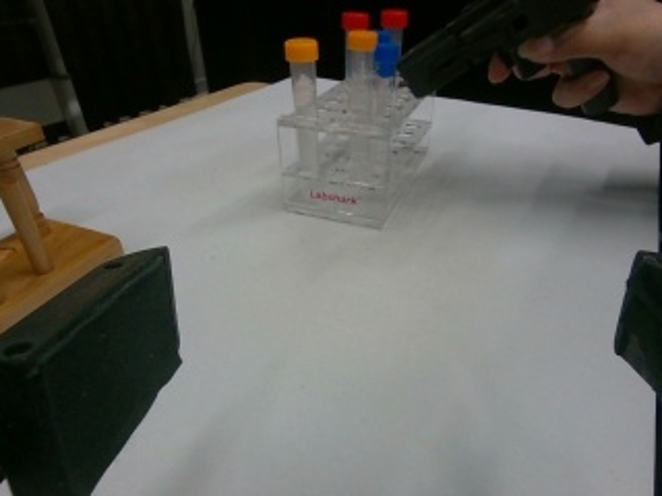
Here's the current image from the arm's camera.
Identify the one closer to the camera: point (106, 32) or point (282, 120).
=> Point (282, 120).
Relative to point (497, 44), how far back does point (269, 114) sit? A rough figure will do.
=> 28 cm, approximately.
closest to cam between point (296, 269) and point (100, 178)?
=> It's point (296, 269).
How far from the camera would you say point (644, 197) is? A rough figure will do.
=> Roughly 35 cm.
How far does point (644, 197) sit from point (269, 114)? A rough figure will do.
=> It's about 40 cm.
